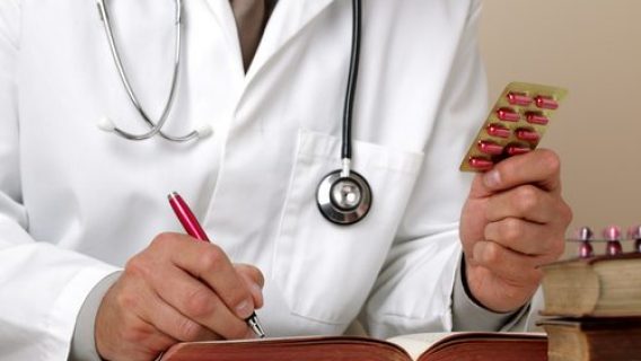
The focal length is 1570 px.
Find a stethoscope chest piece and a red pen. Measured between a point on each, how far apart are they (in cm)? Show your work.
Stethoscope chest piece: pixel (343, 197), depth: about 132.4 cm
Red pen: pixel (202, 236), depth: about 115.9 cm
Difference across the image: about 11.0 cm
Depth difference = 132.4 - 115.9 = 16.5 cm
Total distance = sqrt(difference across the image^2 + depth difference^2) = sqrt(11.0^2 + 16.5^2) = 19.8 cm
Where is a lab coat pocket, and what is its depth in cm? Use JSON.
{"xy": [331, 247], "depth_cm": 132.4}
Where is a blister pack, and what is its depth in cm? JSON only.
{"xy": [514, 124], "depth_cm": 115.2}
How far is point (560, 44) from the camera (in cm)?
170.7
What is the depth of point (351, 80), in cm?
133.3
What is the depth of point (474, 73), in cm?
144.9
